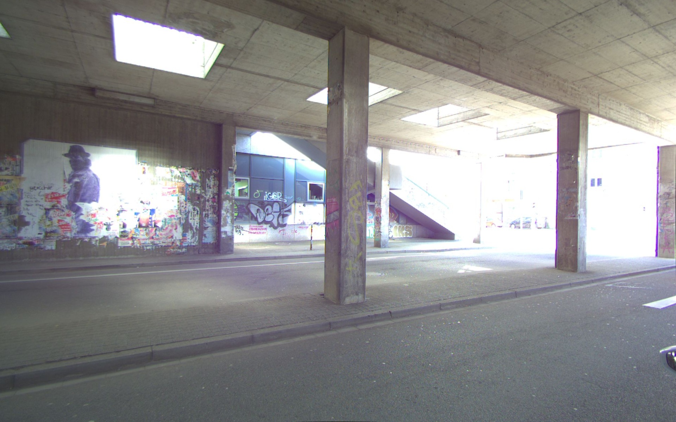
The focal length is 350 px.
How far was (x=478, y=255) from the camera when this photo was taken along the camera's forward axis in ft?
41.2

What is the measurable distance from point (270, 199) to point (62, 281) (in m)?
10.3

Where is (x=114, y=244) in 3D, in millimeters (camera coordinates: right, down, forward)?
(-7007, 911, 10750)

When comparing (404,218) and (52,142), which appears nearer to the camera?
(52,142)

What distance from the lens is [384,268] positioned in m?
9.37

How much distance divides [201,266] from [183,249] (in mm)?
2694

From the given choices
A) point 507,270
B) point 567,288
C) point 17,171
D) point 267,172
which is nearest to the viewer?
point 567,288

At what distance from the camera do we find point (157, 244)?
37.3ft

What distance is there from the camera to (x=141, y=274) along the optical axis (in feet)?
26.8

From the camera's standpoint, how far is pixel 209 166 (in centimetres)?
1219

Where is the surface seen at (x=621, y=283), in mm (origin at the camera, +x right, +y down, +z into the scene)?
(6196, 1488, 7642)

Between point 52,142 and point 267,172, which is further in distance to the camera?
point 267,172

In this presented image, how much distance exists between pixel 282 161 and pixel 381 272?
33.8 ft

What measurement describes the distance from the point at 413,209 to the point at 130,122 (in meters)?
14.5

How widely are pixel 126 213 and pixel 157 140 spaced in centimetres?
247

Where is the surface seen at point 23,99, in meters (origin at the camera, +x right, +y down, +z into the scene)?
(-8.76, -3.04, 9.58)

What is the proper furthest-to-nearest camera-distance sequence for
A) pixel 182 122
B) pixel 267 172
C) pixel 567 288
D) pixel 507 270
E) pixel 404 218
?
pixel 404 218
pixel 267 172
pixel 182 122
pixel 507 270
pixel 567 288

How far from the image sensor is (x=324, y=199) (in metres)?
5.53

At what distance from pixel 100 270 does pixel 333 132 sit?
7216 millimetres

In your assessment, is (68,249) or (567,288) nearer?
(567,288)

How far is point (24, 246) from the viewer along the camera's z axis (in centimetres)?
964

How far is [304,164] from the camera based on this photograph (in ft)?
58.8

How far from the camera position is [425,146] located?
17443 millimetres
